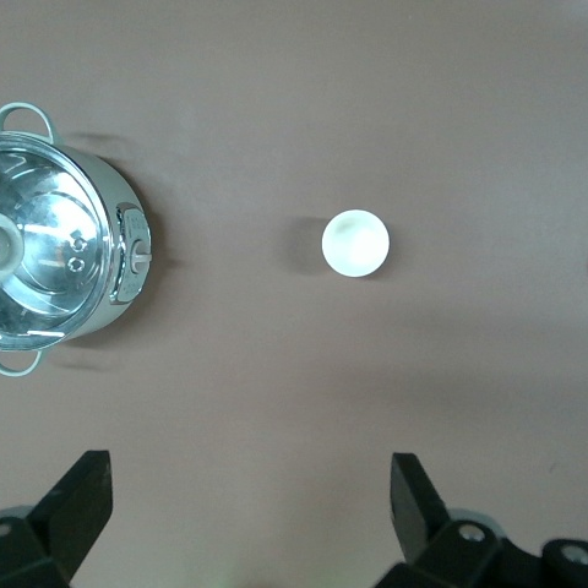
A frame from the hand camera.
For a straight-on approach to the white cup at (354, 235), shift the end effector 10 centimetres to the right and 10 centimetres up.
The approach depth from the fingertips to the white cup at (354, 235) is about 42 centimetres.
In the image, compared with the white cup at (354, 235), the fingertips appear lower.
